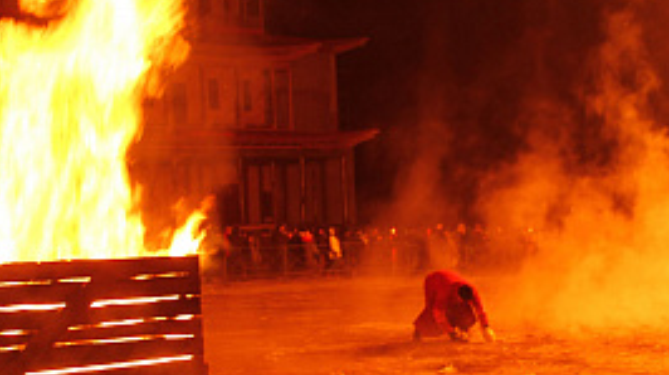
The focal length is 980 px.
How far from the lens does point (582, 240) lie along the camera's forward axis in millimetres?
19759

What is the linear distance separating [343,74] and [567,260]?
2557 centimetres

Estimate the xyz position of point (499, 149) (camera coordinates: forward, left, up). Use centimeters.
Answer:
(3561, -604, 138)

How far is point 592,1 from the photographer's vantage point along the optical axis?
28859 mm

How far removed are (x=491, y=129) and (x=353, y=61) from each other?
29.7 ft

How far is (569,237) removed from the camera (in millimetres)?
20832

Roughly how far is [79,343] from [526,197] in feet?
67.8

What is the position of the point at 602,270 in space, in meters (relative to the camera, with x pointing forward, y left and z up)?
(16.76, -4.67, -1.46)

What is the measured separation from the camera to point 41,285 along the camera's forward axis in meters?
6.99

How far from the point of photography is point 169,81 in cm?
3086

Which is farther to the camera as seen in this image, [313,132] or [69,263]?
[313,132]

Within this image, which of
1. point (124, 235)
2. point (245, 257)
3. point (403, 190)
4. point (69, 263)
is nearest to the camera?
point (69, 263)

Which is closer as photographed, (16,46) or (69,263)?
(69,263)

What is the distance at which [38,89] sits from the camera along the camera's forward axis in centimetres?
906

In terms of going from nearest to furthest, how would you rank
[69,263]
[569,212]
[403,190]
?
[69,263] → [569,212] → [403,190]

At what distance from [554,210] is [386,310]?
28.9 ft

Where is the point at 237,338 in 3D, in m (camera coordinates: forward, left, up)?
(12.17, 1.14, -1.81)

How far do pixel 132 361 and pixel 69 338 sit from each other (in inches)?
18.0

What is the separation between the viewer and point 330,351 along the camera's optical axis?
10.5 metres

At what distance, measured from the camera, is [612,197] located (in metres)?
19.1

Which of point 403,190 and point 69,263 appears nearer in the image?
point 69,263

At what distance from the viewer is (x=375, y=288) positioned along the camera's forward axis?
20215 millimetres

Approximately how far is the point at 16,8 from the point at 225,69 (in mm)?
6207
